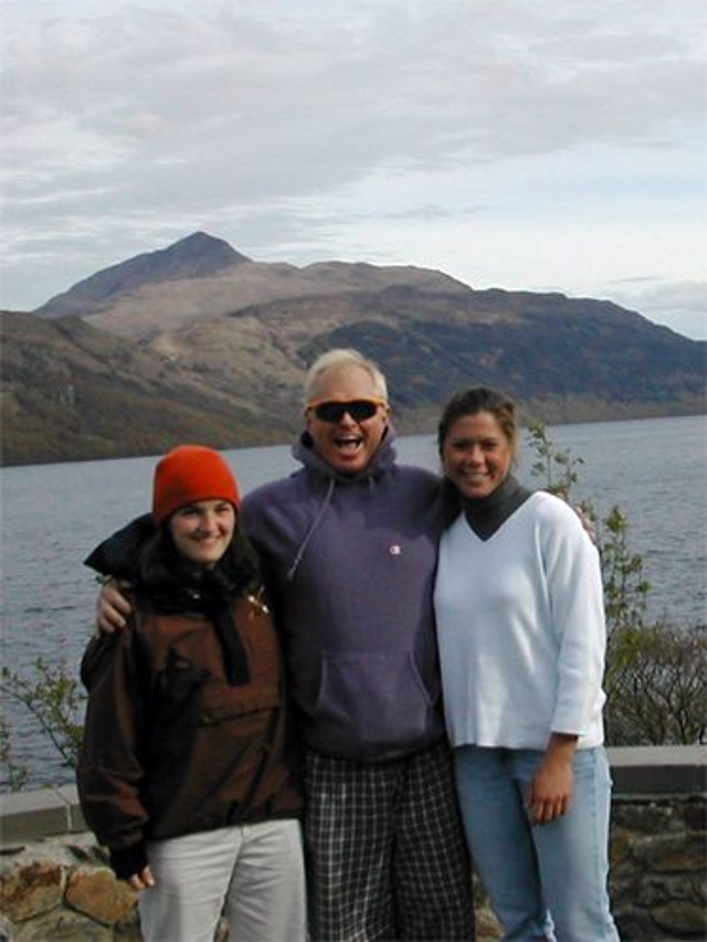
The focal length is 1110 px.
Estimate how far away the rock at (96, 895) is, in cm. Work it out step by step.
Endpoints: (68, 878), (134, 911)
True size: about 25.3 cm
Size in pixels = sqrt((134 - 68)^2 + (911 - 878)^2) = 74 px
Depth = focal length * true size / size in pixels = 1110 * 25.3 / 74 = 379.5 cm
